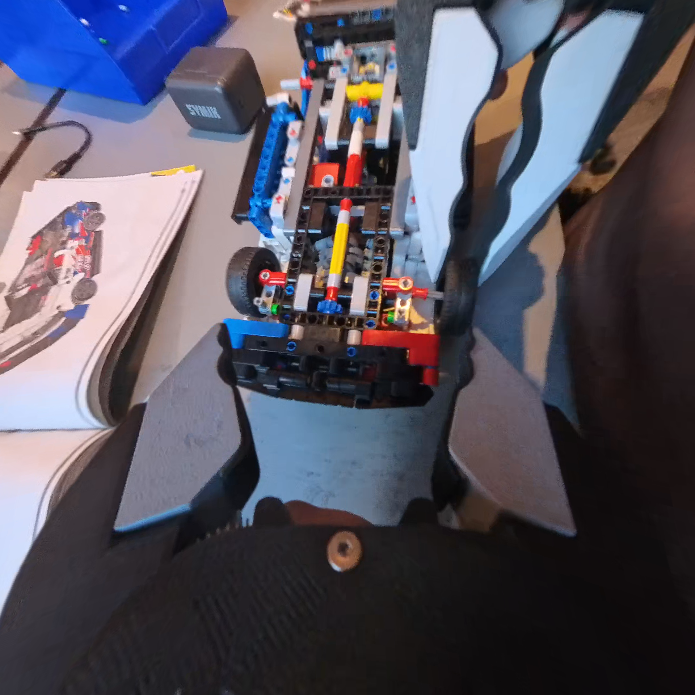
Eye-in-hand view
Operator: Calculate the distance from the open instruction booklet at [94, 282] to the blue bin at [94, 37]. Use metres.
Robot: 0.256 metres
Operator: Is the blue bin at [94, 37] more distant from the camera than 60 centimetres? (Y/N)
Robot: N
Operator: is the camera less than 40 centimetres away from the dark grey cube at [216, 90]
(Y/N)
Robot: Y
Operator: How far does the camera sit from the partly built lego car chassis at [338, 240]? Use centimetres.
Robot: 16.7 centimetres
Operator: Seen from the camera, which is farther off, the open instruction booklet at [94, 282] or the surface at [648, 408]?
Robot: The open instruction booklet at [94, 282]
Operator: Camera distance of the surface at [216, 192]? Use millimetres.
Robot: 281 millimetres
